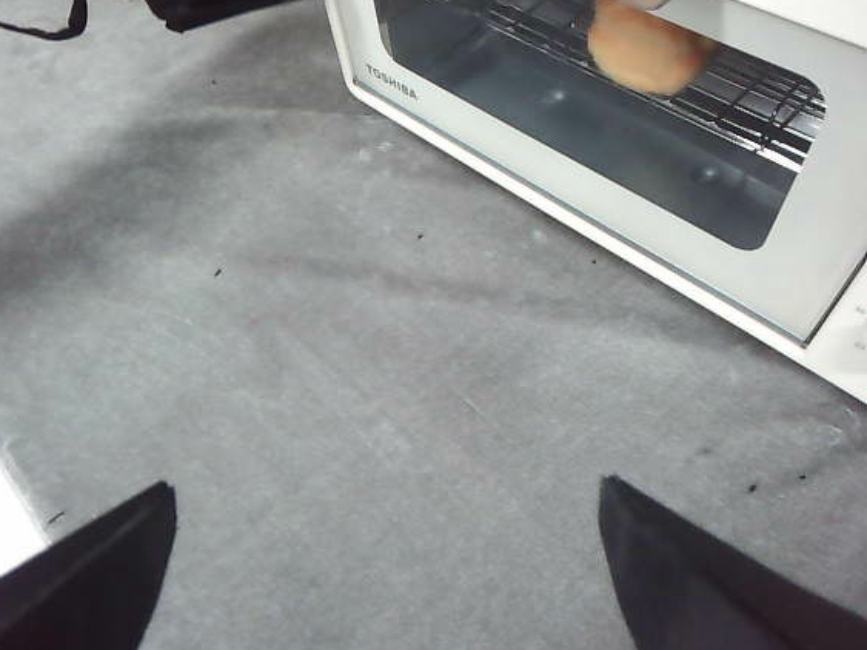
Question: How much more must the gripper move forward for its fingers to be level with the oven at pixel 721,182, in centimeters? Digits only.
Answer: 26.2

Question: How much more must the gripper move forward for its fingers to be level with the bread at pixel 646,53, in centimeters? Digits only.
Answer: 20.0

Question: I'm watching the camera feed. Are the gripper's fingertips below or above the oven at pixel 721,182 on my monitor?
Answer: below

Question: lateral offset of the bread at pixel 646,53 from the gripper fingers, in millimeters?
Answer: 104 right

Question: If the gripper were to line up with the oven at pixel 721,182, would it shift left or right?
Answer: right

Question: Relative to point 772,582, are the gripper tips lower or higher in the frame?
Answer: higher

